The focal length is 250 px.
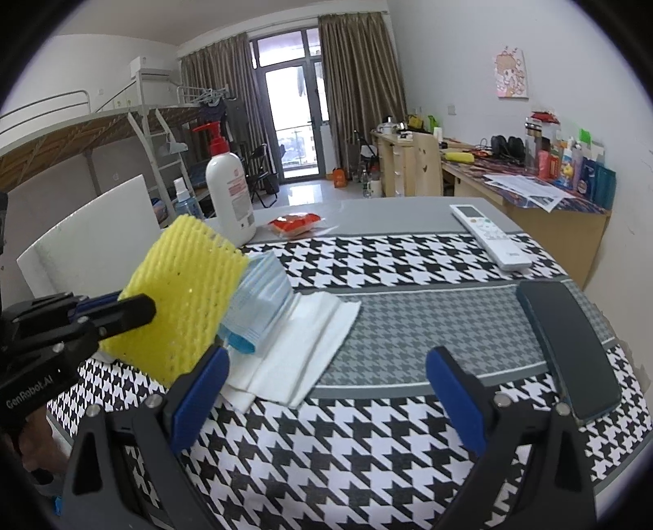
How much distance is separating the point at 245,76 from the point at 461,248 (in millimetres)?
4068

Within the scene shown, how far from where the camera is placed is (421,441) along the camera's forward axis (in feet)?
0.406

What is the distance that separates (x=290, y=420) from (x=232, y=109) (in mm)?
3792

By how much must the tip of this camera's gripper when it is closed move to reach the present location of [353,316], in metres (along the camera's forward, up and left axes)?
(0.090, 0.002, -0.022)

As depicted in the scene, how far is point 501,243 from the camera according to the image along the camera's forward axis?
0.861ft

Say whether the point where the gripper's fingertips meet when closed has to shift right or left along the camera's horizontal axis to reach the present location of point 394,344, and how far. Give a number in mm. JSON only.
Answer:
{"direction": "right", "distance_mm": 53}

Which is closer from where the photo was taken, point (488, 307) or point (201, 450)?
point (201, 450)

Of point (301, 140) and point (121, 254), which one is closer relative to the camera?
point (121, 254)

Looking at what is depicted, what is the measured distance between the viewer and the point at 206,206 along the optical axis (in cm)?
286.6

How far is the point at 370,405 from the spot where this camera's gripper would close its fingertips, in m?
0.062

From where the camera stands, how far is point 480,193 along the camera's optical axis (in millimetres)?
600

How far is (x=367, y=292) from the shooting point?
0.251 m

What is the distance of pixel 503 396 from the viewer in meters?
0.064

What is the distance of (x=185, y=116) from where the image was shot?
7.650 feet

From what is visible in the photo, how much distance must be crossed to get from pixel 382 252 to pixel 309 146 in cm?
382.7

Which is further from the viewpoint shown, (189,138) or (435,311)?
(189,138)

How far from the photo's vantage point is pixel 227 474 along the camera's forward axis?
0.376 feet

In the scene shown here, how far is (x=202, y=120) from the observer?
306.0cm

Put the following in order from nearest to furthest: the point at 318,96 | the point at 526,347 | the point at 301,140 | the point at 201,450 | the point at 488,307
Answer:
the point at 201,450, the point at 526,347, the point at 488,307, the point at 318,96, the point at 301,140

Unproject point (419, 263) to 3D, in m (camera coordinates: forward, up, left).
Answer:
(0.280, 0.017, -0.108)

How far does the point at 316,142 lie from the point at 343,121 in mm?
572

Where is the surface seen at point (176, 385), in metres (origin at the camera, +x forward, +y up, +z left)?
(0.075, -0.041, 0.056)

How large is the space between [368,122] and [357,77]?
735 mm

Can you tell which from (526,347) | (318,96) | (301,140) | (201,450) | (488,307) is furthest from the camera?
(301,140)

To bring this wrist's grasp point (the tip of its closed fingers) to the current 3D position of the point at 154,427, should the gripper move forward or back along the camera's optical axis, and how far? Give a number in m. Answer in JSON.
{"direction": "back", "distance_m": 0.078}

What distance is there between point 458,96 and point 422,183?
1.160m

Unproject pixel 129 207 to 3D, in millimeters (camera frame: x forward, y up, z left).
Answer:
(224, 85, 238)
